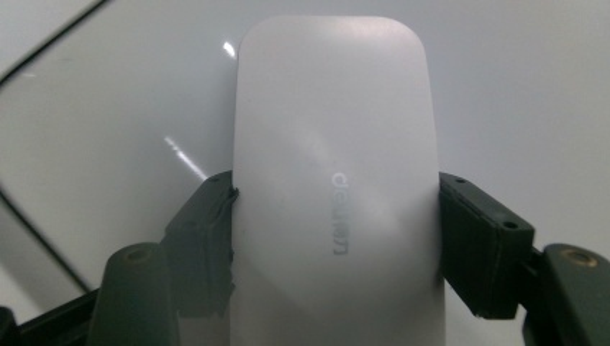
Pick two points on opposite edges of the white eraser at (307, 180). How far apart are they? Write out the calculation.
True span ~ 5.6 cm
Endpoints: (233, 180), (438, 180)
Span in the image = 438 - 233 = 205 px
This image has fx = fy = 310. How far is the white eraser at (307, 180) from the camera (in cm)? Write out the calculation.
Depth = focal length * true span / span in the image = 310 * 5.6 / 205 = 8.5 cm
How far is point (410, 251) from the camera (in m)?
0.083
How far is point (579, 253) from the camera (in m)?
0.061
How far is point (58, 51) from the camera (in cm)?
11.9
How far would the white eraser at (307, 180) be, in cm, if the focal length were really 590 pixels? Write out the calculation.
Depth = focal length * true span / span in the image = 590 * 5.6 / 205 = 16.1 cm
